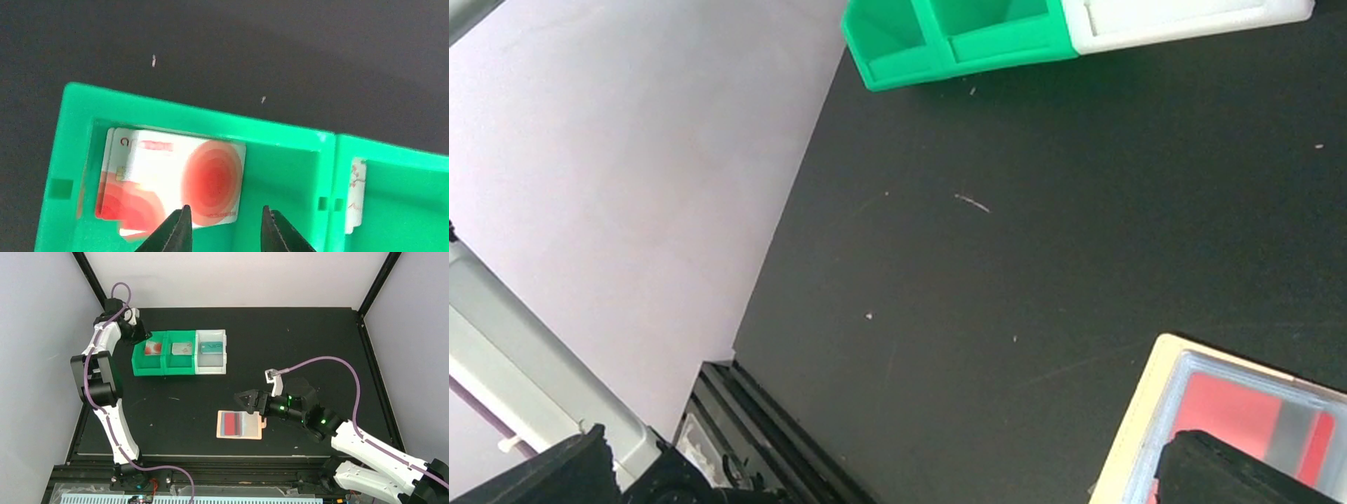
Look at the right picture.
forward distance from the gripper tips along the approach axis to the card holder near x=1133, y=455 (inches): 5
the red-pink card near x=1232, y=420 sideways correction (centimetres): right 14
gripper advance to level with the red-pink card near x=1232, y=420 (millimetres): 114
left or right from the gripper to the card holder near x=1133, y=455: right
